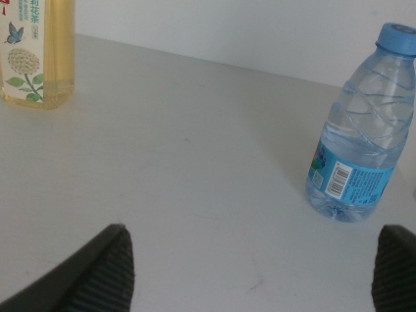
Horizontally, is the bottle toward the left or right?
right

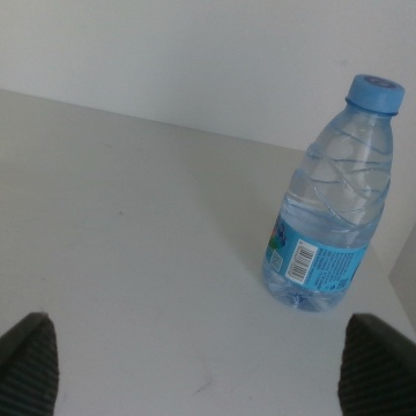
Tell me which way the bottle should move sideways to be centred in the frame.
left

